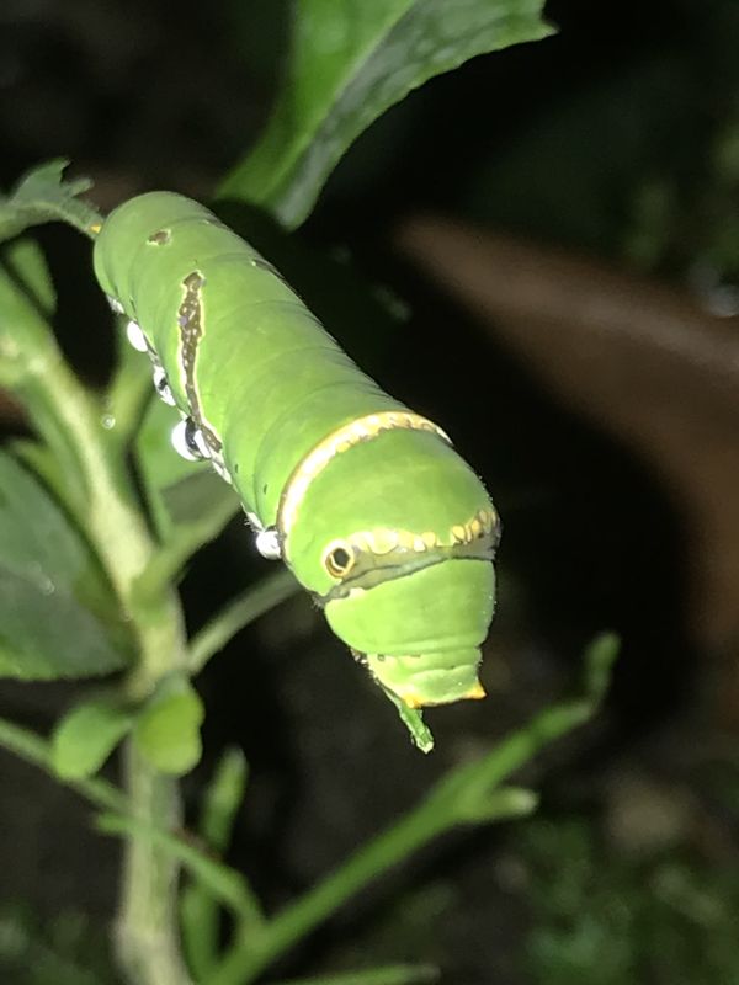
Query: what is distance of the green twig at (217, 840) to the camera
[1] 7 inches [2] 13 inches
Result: 1
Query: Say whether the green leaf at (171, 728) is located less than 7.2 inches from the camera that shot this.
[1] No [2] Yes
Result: 2
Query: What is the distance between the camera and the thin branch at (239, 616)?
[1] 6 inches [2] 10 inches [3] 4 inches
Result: 1
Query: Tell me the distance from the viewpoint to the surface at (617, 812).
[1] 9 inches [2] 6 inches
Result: 1
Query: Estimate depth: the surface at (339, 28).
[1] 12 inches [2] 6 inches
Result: 2
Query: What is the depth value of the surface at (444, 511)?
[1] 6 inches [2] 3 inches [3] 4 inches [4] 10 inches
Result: 3
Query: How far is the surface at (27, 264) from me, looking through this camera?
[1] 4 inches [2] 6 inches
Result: 2
